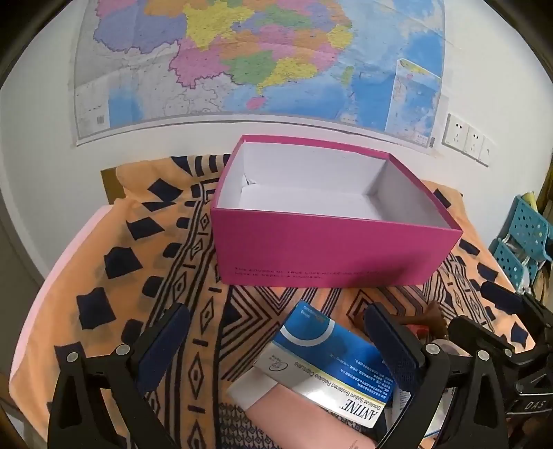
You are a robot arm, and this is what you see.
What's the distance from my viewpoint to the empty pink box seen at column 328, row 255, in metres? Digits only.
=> 0.208
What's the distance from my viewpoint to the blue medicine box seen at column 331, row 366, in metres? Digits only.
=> 0.128
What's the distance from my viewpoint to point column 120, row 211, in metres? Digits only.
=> 0.330
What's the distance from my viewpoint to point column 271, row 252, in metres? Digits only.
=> 0.205
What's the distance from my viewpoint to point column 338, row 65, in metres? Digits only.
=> 0.287
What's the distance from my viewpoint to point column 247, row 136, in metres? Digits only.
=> 0.343
